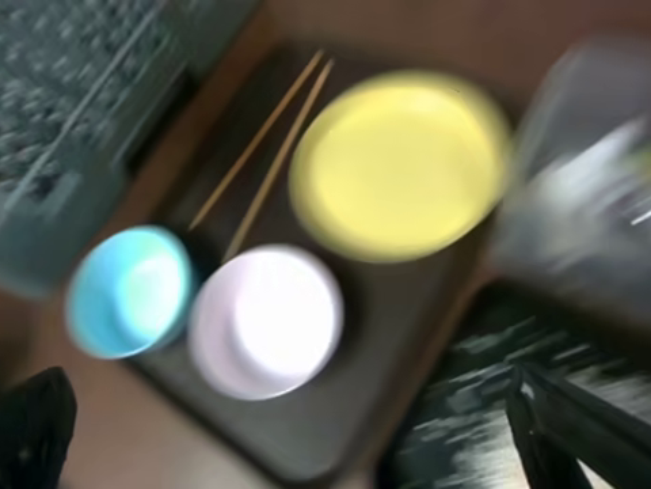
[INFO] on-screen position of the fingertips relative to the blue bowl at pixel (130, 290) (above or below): Below.
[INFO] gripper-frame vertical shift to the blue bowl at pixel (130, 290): Down by 16 centimeters.
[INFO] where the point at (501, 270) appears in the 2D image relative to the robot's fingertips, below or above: Above.
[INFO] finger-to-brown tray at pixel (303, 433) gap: 29 centimeters.
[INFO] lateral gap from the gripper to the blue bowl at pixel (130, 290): Left by 16 centimeters.
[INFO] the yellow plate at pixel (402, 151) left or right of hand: Right.
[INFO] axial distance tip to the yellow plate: 35 centimeters.
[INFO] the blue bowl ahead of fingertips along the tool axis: 31 centimeters.
